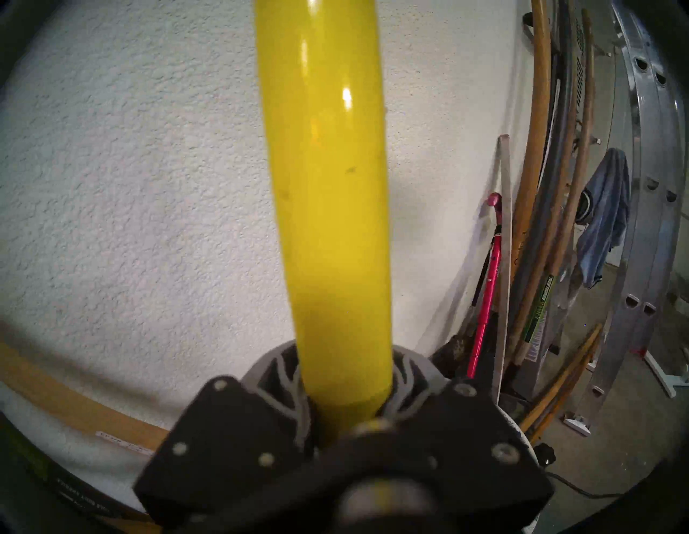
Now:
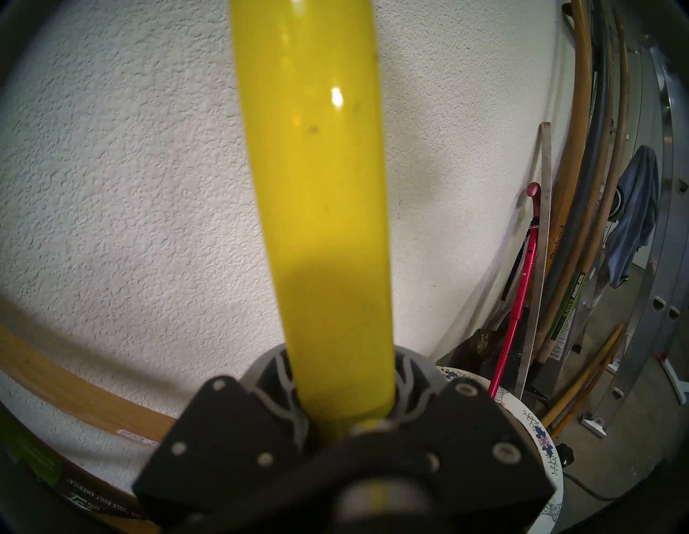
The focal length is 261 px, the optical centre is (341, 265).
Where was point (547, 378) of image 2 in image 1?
[525, 380]
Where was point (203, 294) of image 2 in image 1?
[173, 309]
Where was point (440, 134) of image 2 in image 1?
[394, 154]
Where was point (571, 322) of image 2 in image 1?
[544, 324]
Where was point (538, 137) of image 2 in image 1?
[498, 149]
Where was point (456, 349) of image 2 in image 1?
[433, 355]
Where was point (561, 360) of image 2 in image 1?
[538, 361]
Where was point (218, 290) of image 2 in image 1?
[186, 305]
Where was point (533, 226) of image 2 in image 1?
[496, 234]
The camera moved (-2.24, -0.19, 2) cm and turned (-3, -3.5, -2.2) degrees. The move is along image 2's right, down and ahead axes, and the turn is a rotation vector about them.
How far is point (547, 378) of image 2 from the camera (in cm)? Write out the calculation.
Match in image 1: (525, 380)
Lens distortion: too large to triangulate
Estimated depth ≈ 72.8 cm
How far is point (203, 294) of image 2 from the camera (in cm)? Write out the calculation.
Match in image 1: (173, 309)
Lens distortion: too large to triangulate
Estimated depth ≈ 19.9 cm
